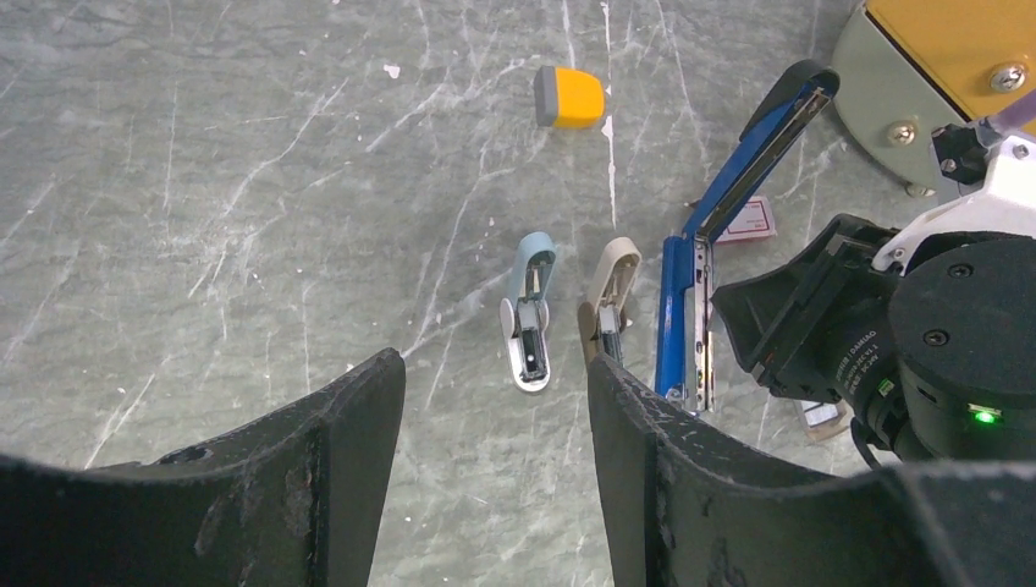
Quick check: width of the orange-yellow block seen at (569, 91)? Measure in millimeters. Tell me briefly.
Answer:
Something like 55 millimeters.
